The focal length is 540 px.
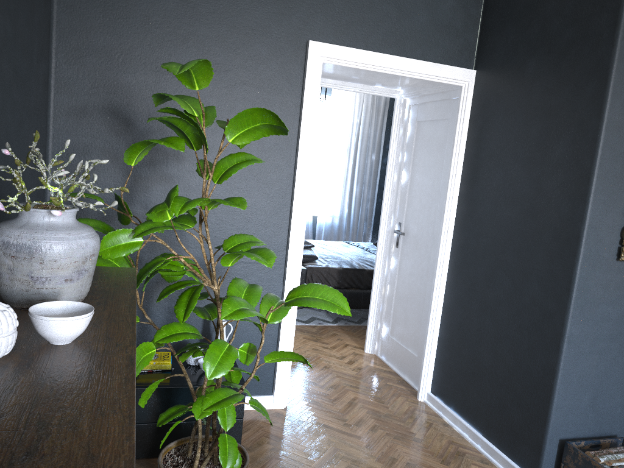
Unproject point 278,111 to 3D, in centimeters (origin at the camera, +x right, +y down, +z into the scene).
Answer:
(-20, -77, 319)

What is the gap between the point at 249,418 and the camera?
10.8 feet

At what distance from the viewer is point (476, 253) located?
3389mm

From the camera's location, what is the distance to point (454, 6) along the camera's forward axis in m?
3.41

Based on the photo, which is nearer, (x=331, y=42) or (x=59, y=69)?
(x=59, y=69)

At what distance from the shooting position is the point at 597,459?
2550 mm

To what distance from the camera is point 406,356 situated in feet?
13.8

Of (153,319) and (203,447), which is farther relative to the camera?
(153,319)

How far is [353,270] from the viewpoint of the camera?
18.2 feet

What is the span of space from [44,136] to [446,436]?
9.39 feet

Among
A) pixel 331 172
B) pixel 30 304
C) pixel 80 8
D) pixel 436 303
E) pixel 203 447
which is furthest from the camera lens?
pixel 331 172

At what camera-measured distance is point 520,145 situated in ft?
10.0

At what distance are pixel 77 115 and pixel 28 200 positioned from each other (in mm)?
1782

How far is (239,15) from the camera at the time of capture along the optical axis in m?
3.03

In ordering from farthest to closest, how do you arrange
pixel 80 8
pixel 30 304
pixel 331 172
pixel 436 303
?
pixel 331 172 → pixel 436 303 → pixel 80 8 → pixel 30 304

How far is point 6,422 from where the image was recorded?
755 mm

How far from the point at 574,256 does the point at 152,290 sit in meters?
2.28

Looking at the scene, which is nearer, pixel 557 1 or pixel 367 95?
pixel 557 1

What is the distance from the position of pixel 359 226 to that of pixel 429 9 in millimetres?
5211

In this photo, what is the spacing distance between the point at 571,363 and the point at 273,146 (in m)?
2.00

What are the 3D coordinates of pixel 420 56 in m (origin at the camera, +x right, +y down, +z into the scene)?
(0.68, -1.17, 3.40)

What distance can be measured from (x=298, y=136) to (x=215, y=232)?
76cm

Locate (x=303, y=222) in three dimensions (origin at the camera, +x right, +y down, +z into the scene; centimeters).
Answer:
(-5, -12, 331)
